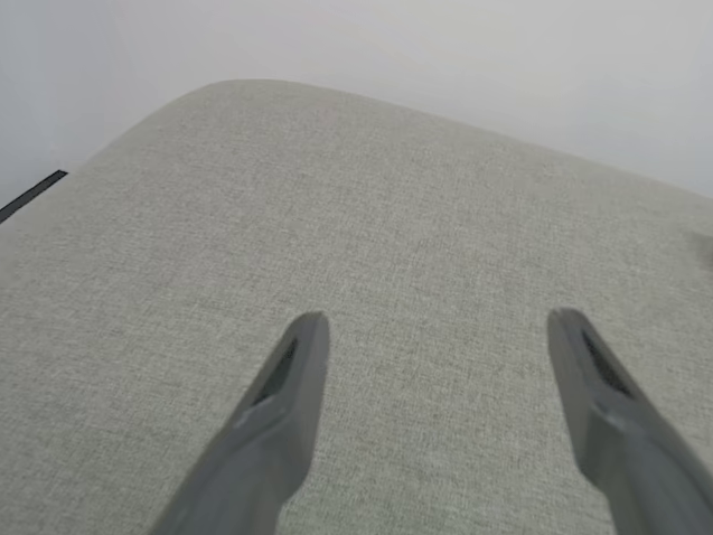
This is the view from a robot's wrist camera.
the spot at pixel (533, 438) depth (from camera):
22 cm
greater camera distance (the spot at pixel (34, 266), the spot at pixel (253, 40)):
The spot at pixel (253, 40)
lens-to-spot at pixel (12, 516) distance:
19 cm
